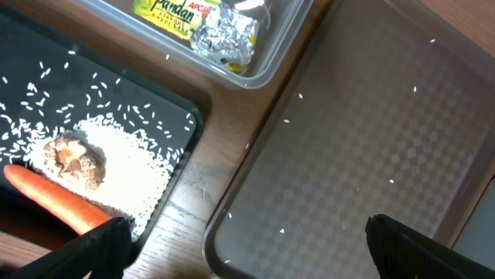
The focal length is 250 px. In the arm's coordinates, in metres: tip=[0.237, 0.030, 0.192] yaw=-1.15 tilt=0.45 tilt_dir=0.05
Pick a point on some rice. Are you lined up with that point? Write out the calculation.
Rice: pixel (132, 158)
Where the gripper would land: (218, 162)
Gap right in the image ≈ -0.095 m
Gap up in the image ≈ 0.005 m
Image right, in the arm's axes = (cos(yaw), sin(yaw)) = (cos(-1.15), sin(-1.15)) = (0.408, -0.913)
Image up, in the arm's axes = (-sin(yaw), cos(yaw)) = (0.913, 0.408)
Move = gap right × image right + gap up × image up = -0.095 × (0.408, -0.913) + 0.005 × (0.913, 0.408) = (-0.034, 0.089) m
Target = tip + move = (0.237, 0.030) + (-0.034, 0.089) = (0.203, 0.119) m
Distance to move = √((-0.034)² + 0.089²) = 0.095 m
Lined up (within 0.02 m)? 0.095 ≥ 0.02, so no
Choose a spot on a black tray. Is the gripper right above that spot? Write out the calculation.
Black tray: pixel (193, 127)
Where the gripper would land: (218, 162)
Gap right in the image ≈ -0.029 m
Gap up in the image ≈ 0.040 m
Image right, in the arm's axes = (cos(yaw), sin(yaw)) = (cos(-1.15), sin(-1.15)) = (0.408, -0.913)
Image up, in the arm's axes = (-sin(yaw), cos(yaw)) = (0.913, 0.408)
Move = gap right × image right + gap up × image up = -0.029 × (0.408, -0.913) + 0.040 × (0.913, 0.408) = (0.025, 0.043) m
Target = tip + move = (0.237, 0.030) + (0.025, 0.043) = (0.262, 0.073) m
Distance to move = √(0.025² + 0.043²) = 0.050 m
Lined up (within 0.02 m)? 0.050 ≥ 0.02, so no
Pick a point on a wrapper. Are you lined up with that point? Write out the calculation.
Wrapper: pixel (224, 35)
Where the gripper would land: (218, 162)
Gap right in the image ≈ 0.004 m
Gap up in the image ≈ 0.141 m
Image right, in the arm's axes = (cos(yaw), sin(yaw)) = (cos(-1.15), sin(-1.15)) = (0.408, -0.913)
Image up, in the arm's axes = (-sin(yaw), cos(yaw)) = (0.913, 0.408)
Move = gap right × image right + gap up × image up = 0.004 × (0.408, -0.913) + 0.141 × (0.913, 0.408) = (0.130, 0.054) m
Target = tip + move = (0.237, 0.030) + (0.130, 0.054) = (0.367, 0.084) m
Distance to move = √(0.130² + 0.054²) = 0.141 m
Lined up (within 0.02 m)? 0.141 ≥ 0.02, so no
